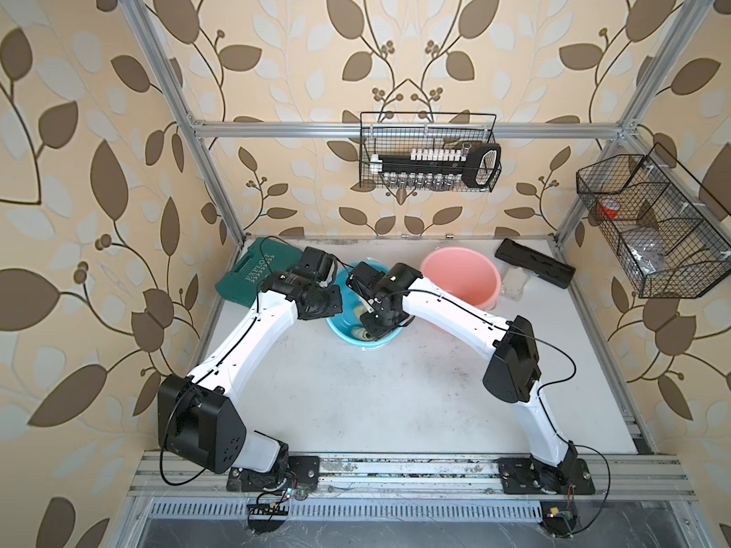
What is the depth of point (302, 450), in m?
0.783
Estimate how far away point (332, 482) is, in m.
0.746
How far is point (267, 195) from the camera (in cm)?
112.6
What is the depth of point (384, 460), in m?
0.781
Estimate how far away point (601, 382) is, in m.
0.905
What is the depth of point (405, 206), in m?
1.159
